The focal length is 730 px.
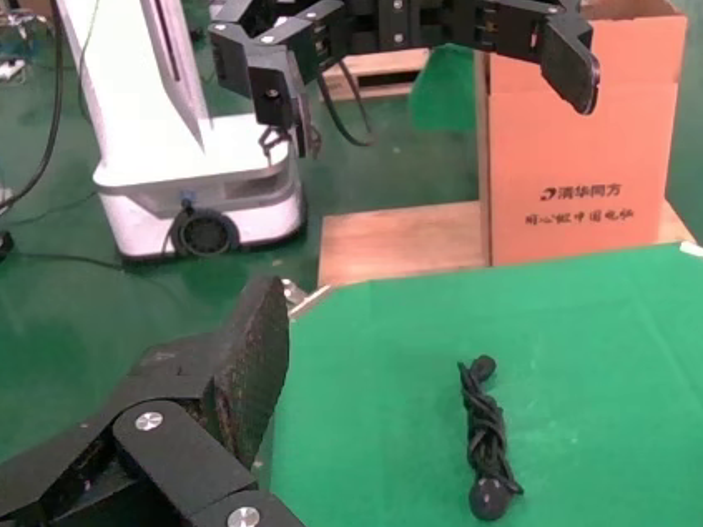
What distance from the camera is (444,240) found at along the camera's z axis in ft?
6.724

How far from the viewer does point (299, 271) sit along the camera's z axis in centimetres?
208.9

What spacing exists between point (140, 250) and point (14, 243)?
0.497 m

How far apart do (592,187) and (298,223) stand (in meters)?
1.000

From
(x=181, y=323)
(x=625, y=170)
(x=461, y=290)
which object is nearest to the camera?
(x=461, y=290)

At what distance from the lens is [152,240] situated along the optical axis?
7.138 feet

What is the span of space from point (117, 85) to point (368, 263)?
801 millimetres

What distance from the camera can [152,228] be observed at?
84.92 inches

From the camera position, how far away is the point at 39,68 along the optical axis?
3.683m

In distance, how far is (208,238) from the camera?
7.044 ft

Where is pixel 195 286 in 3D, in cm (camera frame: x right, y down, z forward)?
(-42.2, 6.5, 212.1)

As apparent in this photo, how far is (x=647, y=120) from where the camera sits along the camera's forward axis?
136.1 centimetres

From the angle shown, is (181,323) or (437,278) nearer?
(437,278)

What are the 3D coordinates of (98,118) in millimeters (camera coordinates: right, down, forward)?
(-662, -388, 2077)

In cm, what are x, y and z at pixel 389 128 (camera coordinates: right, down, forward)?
(15.1, -50.8, 275.1)

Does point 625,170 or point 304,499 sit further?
point 625,170

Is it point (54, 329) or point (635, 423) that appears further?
point (54, 329)

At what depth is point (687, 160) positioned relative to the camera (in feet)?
7.262

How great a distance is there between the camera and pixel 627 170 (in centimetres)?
142.4

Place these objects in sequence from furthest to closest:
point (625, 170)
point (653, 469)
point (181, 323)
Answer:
point (181, 323) → point (625, 170) → point (653, 469)

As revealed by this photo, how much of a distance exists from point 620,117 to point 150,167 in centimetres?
129.6

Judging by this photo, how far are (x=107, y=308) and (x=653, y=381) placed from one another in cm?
167.5

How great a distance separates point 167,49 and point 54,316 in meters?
0.776
